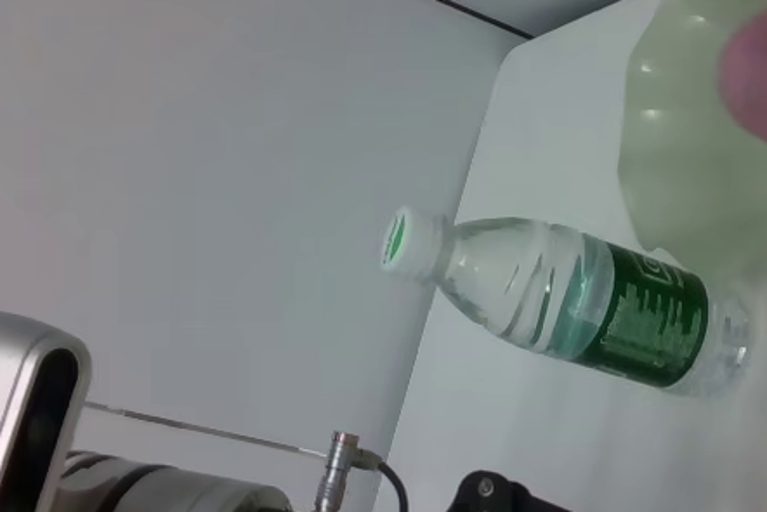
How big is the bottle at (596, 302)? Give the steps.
Real size ≈ 17.8 cm
Edge pixels: (386, 241), (747, 347)
Apparent size = √((747 − 386)² + (347 − 241)²) = 376 px
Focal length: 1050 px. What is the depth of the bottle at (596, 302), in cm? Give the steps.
Depth = focal length × real size / apparent size = 1050 × 17.8 / 376 = 49.7 cm
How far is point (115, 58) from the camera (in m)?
0.800
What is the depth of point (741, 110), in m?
0.489
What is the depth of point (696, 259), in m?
0.470
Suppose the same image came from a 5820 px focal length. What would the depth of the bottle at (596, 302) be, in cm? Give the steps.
Depth = focal length × real size / apparent size = 5820 × 17.8 / 376 = 275.5 cm
